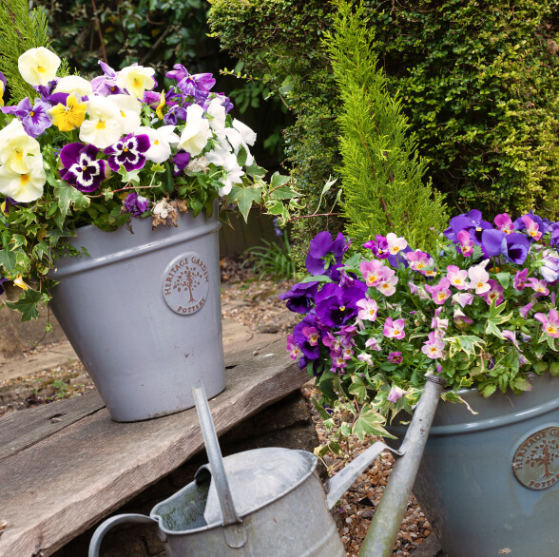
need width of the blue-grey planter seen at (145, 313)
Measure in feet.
0.9

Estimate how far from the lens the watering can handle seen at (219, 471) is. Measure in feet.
3.4

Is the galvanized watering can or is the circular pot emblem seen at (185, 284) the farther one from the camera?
circular pot emblem

